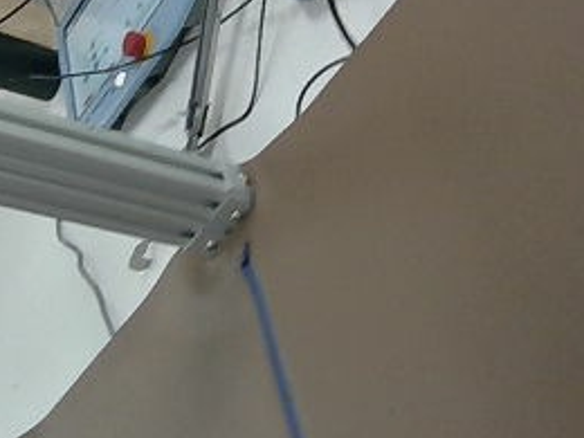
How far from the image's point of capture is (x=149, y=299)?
31.62 inches

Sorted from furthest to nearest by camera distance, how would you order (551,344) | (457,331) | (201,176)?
(201,176) → (457,331) → (551,344)

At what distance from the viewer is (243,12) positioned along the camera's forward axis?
981 mm

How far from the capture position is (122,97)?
1.090 metres

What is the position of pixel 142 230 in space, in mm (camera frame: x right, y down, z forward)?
(-100, 8, 694)

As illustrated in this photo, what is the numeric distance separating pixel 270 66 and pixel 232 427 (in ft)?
1.190

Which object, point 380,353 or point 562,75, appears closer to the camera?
point 562,75

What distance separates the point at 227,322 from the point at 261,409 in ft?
0.238

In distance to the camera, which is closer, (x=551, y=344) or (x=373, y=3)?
(x=551, y=344)

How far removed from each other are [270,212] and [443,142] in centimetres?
15.7

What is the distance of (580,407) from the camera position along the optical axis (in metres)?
0.484

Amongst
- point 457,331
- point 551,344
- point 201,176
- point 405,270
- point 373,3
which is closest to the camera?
point 551,344

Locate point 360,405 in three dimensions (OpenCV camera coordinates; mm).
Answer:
(37, 103, 597)

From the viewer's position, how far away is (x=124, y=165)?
0.646 m

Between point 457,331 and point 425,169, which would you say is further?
point 425,169

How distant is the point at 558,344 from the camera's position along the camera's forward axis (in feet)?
1.635

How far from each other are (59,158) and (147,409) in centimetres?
23.8

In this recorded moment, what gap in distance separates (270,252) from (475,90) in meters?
0.190

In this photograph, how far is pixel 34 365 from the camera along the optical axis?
47.03 inches

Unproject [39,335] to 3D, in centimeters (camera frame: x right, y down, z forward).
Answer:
(-29.2, 13.5, 120.0)

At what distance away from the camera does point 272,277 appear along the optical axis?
68.4 centimetres

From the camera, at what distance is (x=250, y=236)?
71.1 centimetres

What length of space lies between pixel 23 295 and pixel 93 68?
0.299 metres
